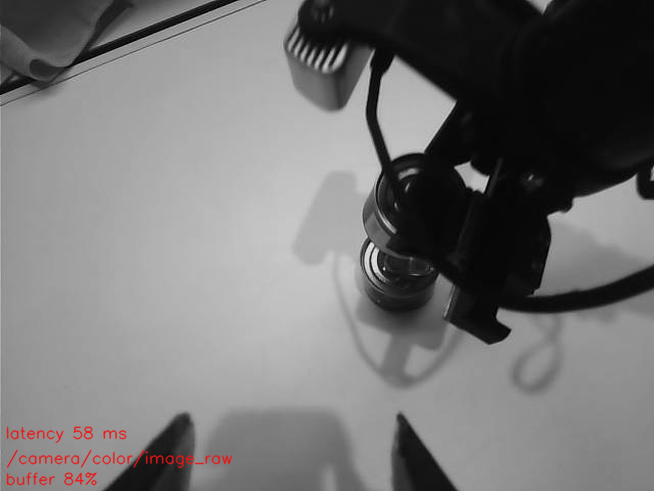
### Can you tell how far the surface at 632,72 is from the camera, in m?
0.131

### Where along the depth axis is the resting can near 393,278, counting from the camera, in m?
0.301

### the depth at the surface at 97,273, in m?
0.371

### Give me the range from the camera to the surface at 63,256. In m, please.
0.381

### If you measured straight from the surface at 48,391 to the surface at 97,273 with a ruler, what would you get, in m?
0.092

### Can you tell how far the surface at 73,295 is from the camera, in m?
0.365

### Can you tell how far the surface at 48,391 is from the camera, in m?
0.334

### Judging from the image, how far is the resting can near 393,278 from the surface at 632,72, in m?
0.190

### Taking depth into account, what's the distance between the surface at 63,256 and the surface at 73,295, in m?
0.038

